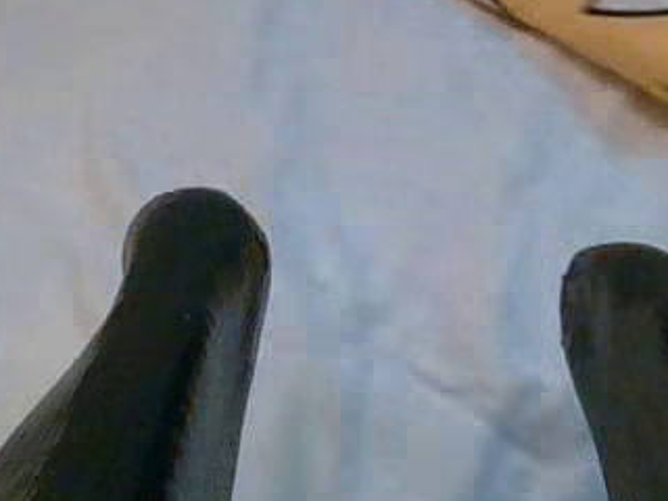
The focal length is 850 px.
In the real scene, the surface at 130,32 and the surface at 395,15 are separated by 18.2 centimeters, point to point.
The distance from the camera to the surface at 40,435 is 6.8 centimeters.
Straight-line distance, the surface at 40,435 to the surface at 410,203: 34.1 centimeters.
The surface at 295,53 sits 53.7 centimeters from the camera.
The difference in camera distance, the surface at 410,203 minus the surface at 360,366, is 6.2 centimeters.
The surface at 395,15 sits deeper in the scene than the surface at 566,316, by 46.0 centimeters.
